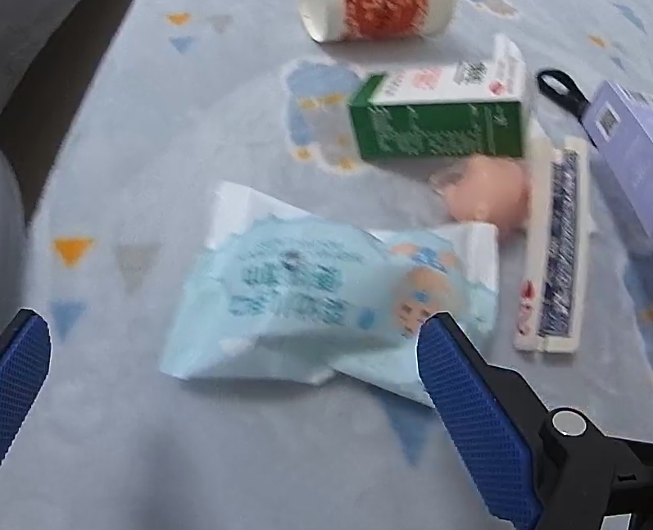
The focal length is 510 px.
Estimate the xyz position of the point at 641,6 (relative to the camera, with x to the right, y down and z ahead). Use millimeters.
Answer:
(381, -267, 440)

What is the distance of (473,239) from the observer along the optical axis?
0.187 m

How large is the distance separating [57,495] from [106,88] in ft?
0.656

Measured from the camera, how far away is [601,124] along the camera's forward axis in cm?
22.7

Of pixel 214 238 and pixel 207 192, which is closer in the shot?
pixel 214 238

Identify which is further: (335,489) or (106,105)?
(106,105)

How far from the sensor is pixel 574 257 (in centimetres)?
18.7

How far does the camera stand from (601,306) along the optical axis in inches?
8.35

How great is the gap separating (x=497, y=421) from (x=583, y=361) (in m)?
0.137

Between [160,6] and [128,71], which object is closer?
[128,71]

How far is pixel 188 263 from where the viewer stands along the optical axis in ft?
0.622

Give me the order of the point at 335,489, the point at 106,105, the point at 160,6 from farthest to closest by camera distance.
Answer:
the point at 160,6 → the point at 106,105 → the point at 335,489

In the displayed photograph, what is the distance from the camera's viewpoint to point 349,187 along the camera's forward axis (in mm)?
224

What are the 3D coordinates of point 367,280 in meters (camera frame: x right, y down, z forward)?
(0.013, 0.005, 0.154)

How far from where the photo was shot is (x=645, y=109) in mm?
212

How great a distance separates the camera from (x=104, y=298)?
0.572 feet

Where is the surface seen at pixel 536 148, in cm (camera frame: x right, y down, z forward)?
(9.0, -4.5, 19.6)

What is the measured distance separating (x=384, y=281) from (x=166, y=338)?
0.078 metres

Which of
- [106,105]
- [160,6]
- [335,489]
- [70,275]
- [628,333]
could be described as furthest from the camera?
[160,6]

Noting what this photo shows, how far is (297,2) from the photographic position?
1.000 ft

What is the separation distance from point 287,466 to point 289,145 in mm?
144

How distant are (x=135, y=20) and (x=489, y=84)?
218mm

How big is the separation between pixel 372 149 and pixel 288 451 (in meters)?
0.136
